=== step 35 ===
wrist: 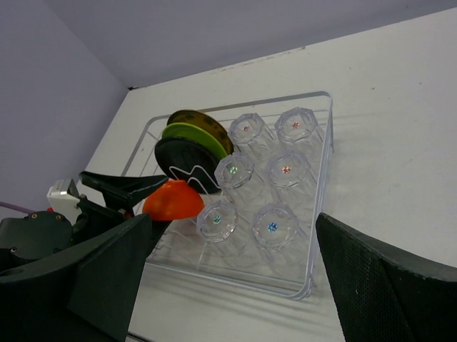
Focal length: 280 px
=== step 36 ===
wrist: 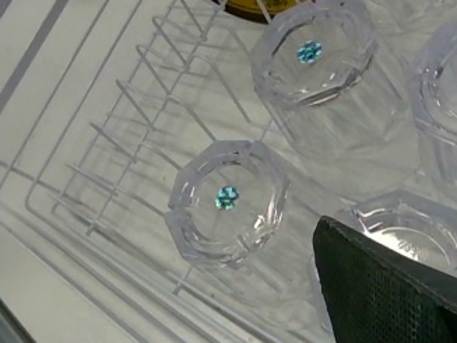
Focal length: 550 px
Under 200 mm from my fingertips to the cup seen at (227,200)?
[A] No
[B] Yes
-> [B] Yes
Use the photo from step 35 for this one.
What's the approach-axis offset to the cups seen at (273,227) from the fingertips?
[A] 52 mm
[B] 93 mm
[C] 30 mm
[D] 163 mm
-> [B] 93 mm
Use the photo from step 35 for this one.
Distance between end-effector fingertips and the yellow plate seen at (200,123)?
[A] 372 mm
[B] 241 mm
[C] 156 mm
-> [A] 372 mm
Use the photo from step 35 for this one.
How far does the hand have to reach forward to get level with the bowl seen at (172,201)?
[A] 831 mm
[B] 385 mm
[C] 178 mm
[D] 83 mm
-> [C] 178 mm
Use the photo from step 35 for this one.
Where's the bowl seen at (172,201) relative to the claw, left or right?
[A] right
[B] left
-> [B] left
